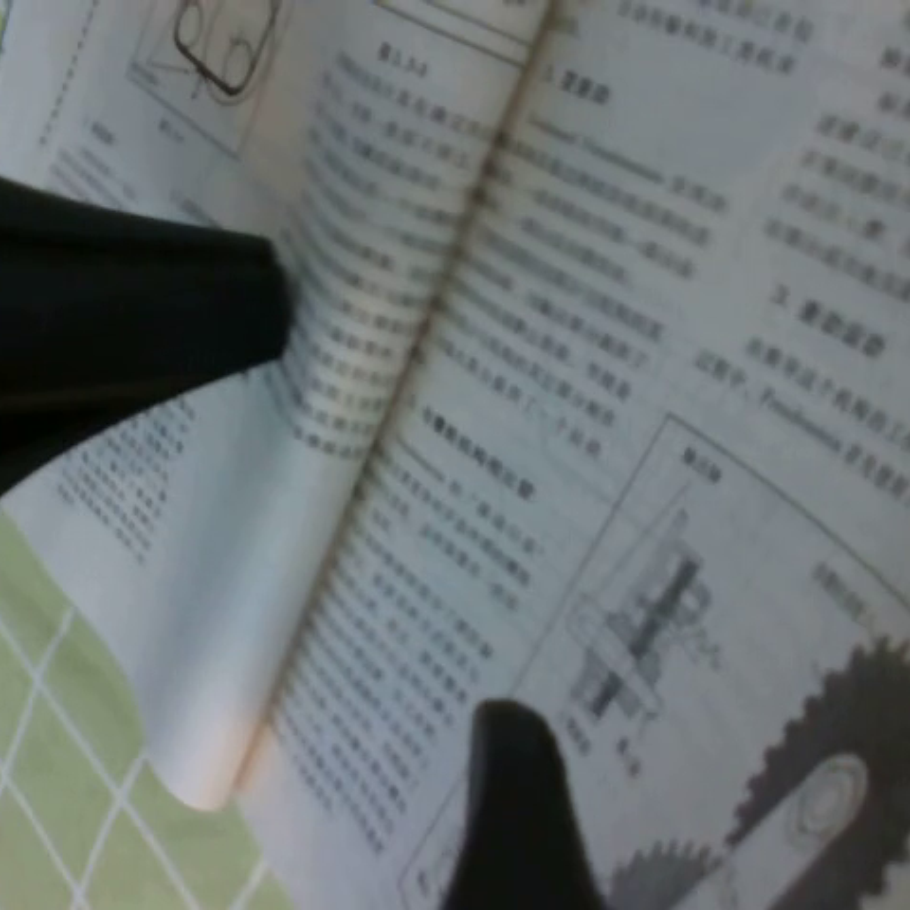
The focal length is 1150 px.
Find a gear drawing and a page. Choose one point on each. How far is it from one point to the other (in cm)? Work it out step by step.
Gear drawing: pixel (656, 880), depth ~ 20.2 cm
Page: pixel (632, 520), depth ~ 20.3 cm
Gap across the image ~ 6.3 cm
Depth gap = 20.3 - 20.2 = 0.1 cm
Distance = sqrt(gap across the image**2 + depth gap**2) = sqrt(6.3**2 + 0.1**2) = 6.3 cm
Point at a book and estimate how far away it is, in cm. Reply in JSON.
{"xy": [567, 459], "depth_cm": 21.2}
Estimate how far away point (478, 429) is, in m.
0.23
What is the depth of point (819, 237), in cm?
18.0
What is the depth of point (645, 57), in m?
0.20
